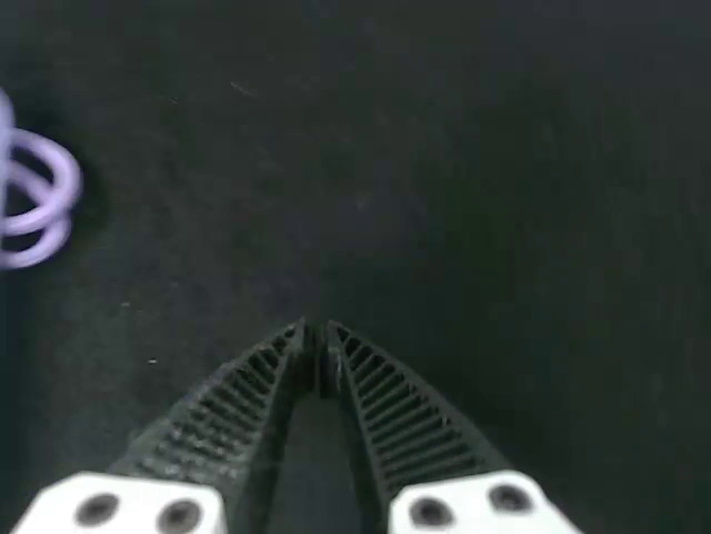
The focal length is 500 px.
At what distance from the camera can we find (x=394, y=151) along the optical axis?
0.626 feet

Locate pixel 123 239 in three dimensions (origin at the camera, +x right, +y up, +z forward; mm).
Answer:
(-80, 8, 179)

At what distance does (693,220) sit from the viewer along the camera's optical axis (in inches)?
7.56

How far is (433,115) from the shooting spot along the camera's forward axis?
0.19 m

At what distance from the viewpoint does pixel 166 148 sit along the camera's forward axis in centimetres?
18.6

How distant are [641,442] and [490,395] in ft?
0.18

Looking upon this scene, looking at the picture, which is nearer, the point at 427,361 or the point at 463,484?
the point at 463,484

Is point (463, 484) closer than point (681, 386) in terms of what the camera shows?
Yes

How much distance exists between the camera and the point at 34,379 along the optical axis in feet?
0.55

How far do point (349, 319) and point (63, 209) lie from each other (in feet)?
0.34

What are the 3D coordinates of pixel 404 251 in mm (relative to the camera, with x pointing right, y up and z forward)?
(20, 4, 184)

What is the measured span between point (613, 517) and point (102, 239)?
0.20 meters

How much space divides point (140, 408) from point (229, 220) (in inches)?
2.76

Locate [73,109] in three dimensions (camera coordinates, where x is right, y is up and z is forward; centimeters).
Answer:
(-10.1, 5.6, 18.7)

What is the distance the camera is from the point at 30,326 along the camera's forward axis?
17.1cm

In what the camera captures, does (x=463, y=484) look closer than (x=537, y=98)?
Yes

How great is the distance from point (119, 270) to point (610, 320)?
17.6 centimetres

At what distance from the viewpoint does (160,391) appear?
0.559 ft

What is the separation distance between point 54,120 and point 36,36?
3.6 centimetres

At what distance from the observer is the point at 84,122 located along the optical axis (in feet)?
0.61

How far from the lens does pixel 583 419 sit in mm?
176

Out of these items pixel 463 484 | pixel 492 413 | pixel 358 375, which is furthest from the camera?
pixel 492 413

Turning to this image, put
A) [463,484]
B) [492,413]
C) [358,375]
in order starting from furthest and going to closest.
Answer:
1. [492,413]
2. [358,375]
3. [463,484]
